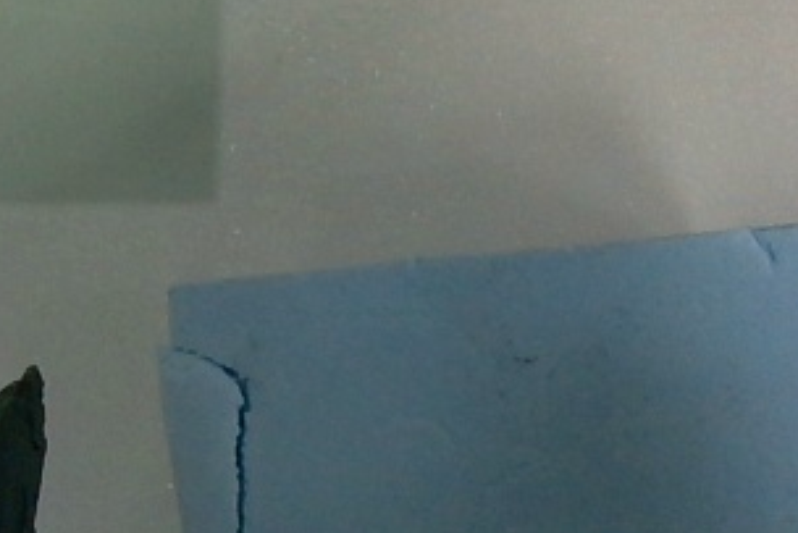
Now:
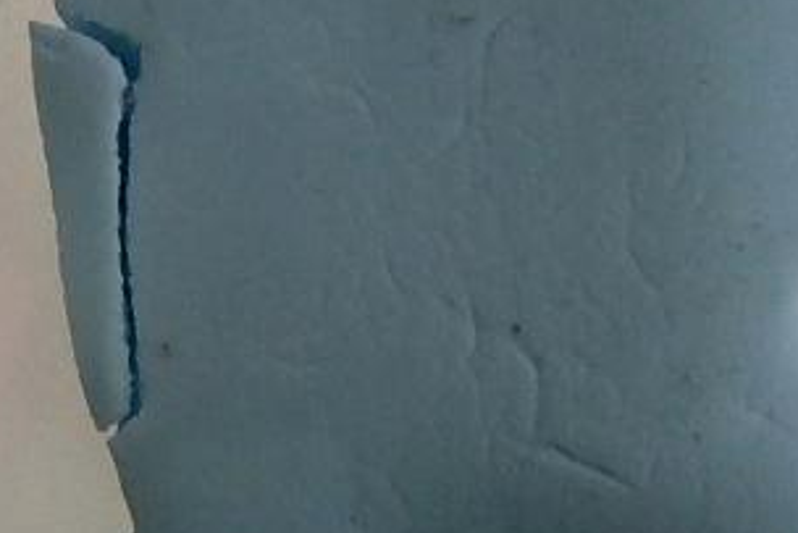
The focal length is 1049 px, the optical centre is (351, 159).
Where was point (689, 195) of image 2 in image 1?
moved
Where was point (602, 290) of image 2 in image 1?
moved
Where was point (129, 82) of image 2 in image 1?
moved
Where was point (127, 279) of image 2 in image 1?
moved
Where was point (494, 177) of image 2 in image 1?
moved
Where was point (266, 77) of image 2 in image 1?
moved
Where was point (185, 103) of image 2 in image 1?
moved
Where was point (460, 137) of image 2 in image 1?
moved
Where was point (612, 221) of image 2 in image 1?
moved
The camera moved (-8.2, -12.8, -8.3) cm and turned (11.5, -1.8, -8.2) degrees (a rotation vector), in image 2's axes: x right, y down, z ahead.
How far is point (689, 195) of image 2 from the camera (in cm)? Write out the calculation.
Same point in image 1: it moved, so can't triangulate
Depth ≈ 6.4 cm
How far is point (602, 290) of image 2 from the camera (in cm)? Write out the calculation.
Same point in image 1: it moved, so can't triangulate
Depth ≈ 6.5 cm
